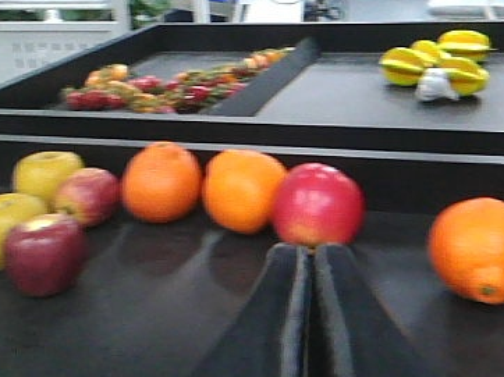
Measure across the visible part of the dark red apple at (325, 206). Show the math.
Actual size ≈ 9.1 cm
Edge pixels: (276, 197), (362, 214)
Apparent size = sqrt((362 - 276)^2 + (214 - 197)^2) = 88 px
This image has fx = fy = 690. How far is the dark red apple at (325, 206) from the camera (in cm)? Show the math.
Distance = focal length * actual size / apparent size = 690 * 9.1 / 88 = 71.4 cm
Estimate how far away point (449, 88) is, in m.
1.194
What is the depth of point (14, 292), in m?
0.692
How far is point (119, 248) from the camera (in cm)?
77.0
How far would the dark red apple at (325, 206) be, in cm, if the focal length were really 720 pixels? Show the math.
Distance = focal length * actual size / apparent size = 720 * 9.1 / 88 = 74.5 cm
